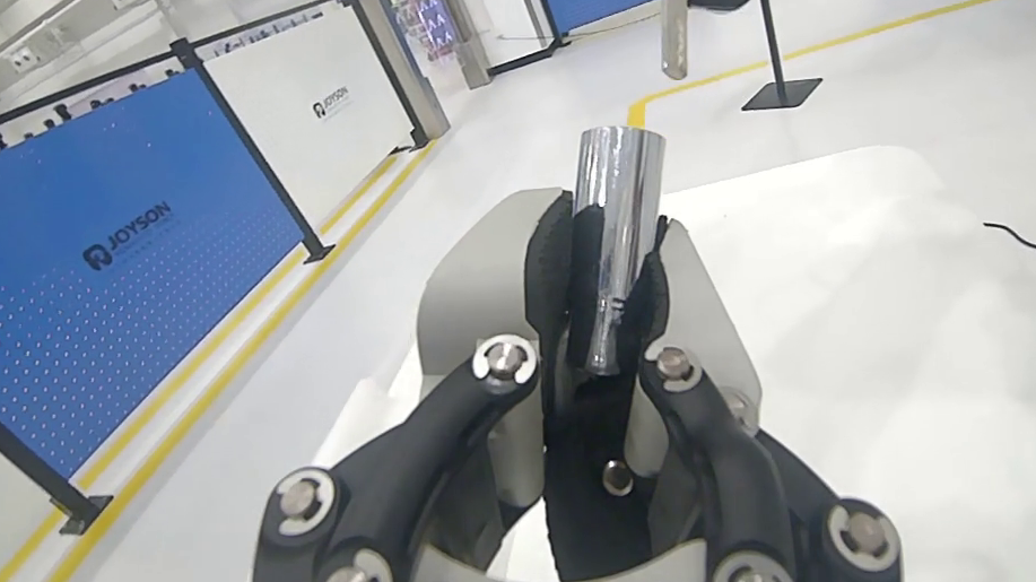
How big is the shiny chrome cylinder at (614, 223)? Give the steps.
Actual size: about 5.1 cm
Endpoints: (602, 375), (623, 127)
Size in the image = sqrt((623 - 602)^2 + (375 - 127)^2) = 249 px
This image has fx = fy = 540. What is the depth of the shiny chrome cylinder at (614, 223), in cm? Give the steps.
Depth = focal length * actual size / size in the image = 540 * 5.1 / 249 = 11.1 cm
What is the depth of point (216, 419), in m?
1.876
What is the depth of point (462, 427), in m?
0.076
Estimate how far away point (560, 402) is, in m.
0.110
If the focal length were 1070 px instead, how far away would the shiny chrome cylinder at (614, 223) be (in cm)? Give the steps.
Depth = focal length * actual size / size in the image = 1070 * 5.1 / 249 = 21.9 cm
